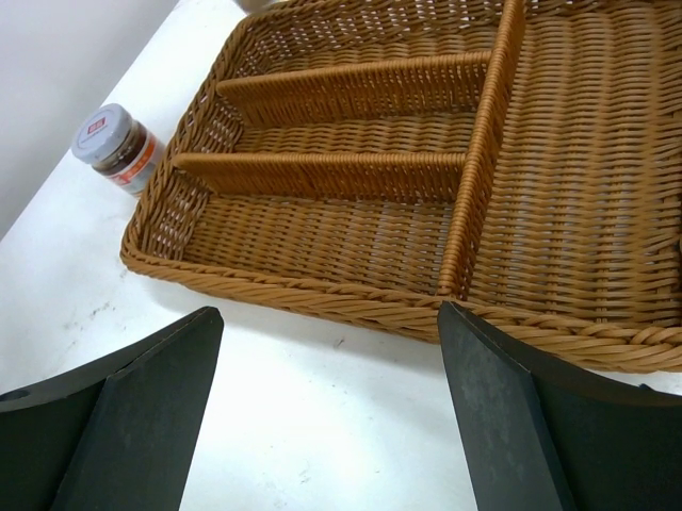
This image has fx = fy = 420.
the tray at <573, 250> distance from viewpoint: 24 cm
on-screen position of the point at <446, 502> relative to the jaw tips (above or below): below
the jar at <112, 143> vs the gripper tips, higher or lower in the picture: higher
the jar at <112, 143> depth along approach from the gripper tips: 23 cm
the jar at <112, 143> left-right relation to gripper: left
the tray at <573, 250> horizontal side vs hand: right
